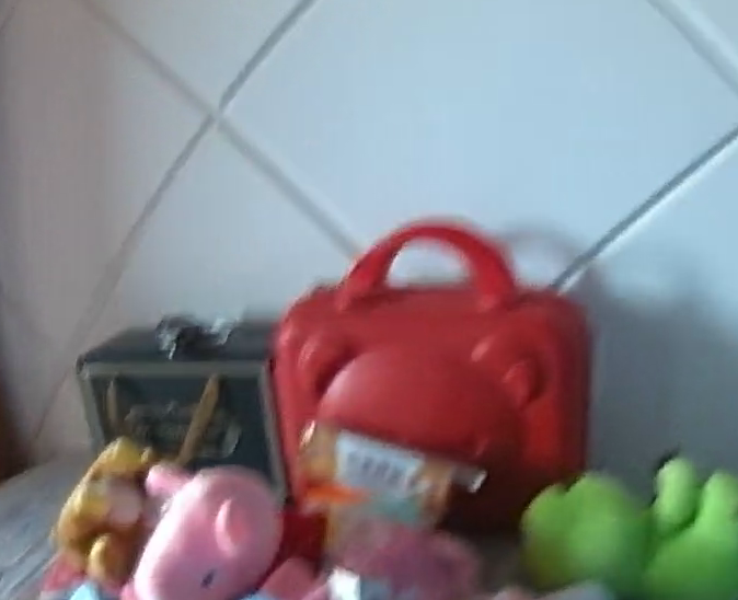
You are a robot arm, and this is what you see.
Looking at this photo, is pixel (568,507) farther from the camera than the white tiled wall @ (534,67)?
No
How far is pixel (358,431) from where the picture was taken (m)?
Pixel (358,431) has a depth from the camera of 0.594 m.
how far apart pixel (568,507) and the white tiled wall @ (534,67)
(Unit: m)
distance from pixel (568,507) to the white tiled wall @ (534,67) is roughly 0.435 m
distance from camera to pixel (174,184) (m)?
The distance between the lens and pixel (174,184) is 0.799 m.
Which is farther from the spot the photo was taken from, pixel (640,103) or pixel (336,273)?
Comparing how far pixel (640,103) and pixel (336,273) are from the camera, the farther is pixel (336,273).
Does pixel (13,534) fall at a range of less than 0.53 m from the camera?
No
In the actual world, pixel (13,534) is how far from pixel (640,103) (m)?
distance from pixel (13,534) to pixel (640,103) is roughly 0.846 m
